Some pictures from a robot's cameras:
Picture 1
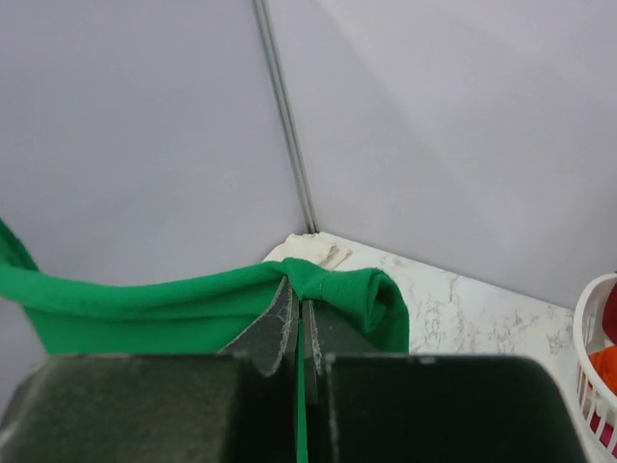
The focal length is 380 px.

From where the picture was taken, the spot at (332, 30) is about 0.86m away.
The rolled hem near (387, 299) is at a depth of 0.14m.
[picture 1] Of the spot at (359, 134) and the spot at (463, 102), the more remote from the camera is the spot at (359, 134).
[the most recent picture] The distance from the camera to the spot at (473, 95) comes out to 0.72m.
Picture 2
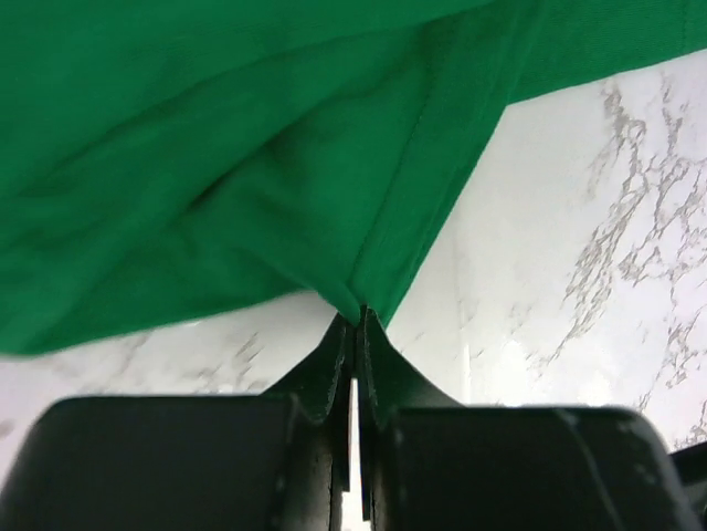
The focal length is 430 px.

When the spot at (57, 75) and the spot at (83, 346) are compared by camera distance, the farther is the spot at (83, 346).
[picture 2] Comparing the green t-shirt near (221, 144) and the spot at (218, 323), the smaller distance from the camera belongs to the green t-shirt near (221, 144).
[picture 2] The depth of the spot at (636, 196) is 0.17m.
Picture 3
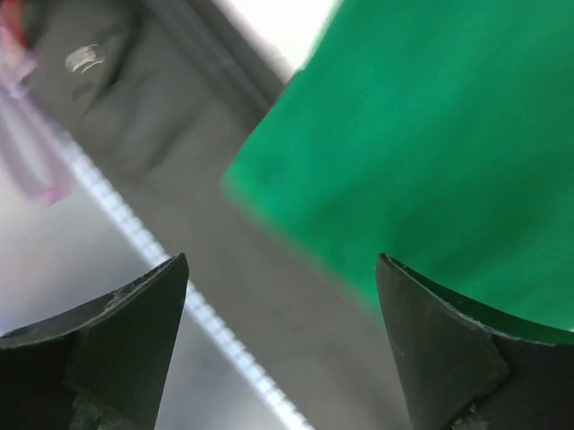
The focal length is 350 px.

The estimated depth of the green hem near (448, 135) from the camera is 0.14m.
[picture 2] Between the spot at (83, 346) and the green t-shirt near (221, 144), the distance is 0.08m.
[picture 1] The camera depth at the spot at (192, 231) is 1.01m.
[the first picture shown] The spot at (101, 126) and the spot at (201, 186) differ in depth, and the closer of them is the spot at (101, 126).
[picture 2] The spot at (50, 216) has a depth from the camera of 0.12m.
